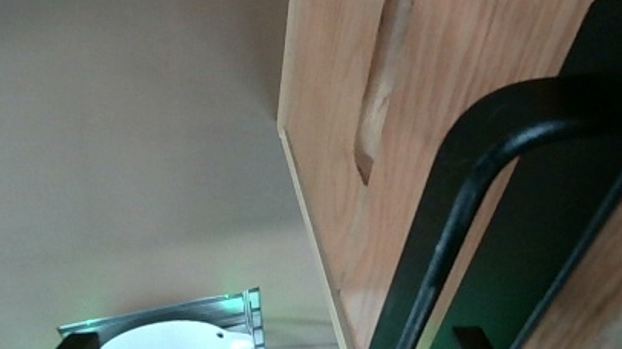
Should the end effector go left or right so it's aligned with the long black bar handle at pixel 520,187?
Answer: right
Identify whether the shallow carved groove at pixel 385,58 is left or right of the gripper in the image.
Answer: right
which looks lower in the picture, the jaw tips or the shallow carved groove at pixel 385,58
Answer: the jaw tips
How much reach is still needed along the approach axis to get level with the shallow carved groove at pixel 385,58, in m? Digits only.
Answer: 0.109
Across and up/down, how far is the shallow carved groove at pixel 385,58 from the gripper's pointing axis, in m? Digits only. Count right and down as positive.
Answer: (0.043, -0.062)
